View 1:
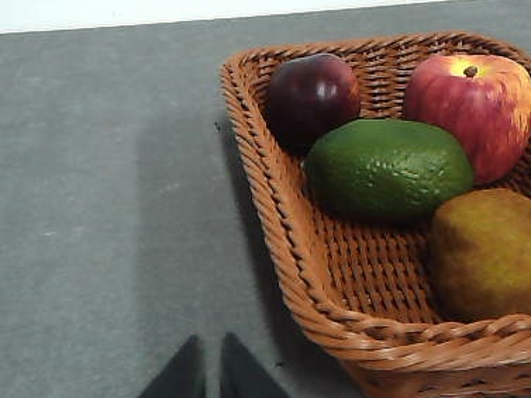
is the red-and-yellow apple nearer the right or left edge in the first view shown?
Right

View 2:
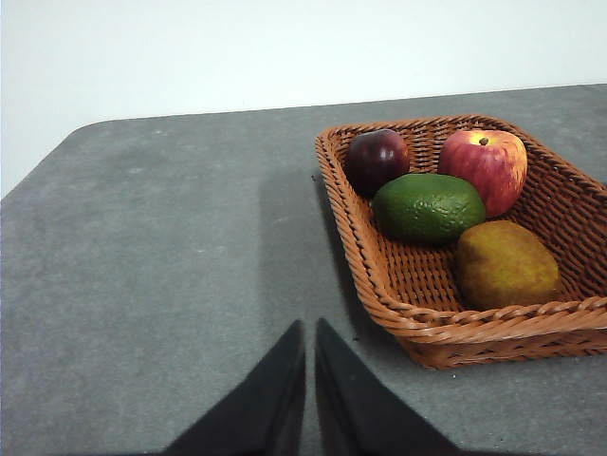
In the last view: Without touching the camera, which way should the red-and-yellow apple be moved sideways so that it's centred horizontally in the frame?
Left

